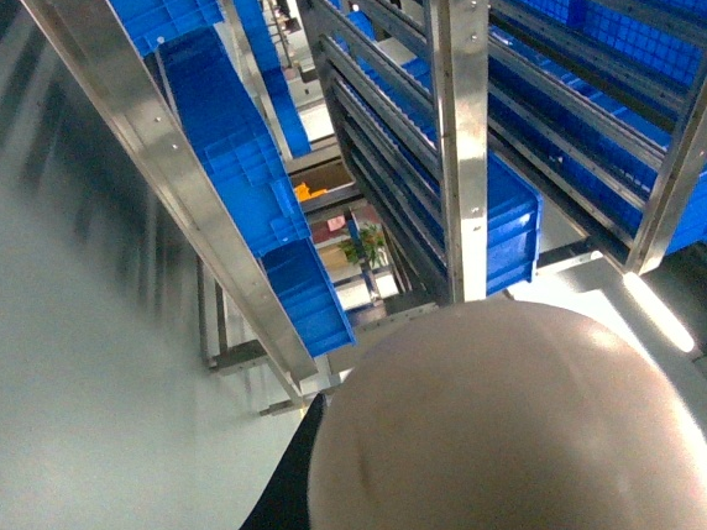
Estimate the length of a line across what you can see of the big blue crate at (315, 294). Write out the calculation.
True size ≈ 14.5 cm
Edge pixels: (285, 310), (333, 286)
Apparent size = √((333 − 285)² + (310 − 286)²) = 54 px
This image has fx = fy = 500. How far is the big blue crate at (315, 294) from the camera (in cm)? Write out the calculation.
Distance from the camera = focal length × true size / apparent size = 500 × 14.5 / 54 = 134.3 cm
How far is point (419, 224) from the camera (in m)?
1.52
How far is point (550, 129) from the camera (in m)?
1.59
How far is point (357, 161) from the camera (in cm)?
200.7
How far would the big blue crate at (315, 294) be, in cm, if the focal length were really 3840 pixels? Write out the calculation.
Distance from the camera = focal length × true size / apparent size = 3840 × 14.5 / 54 = 1031.1 cm
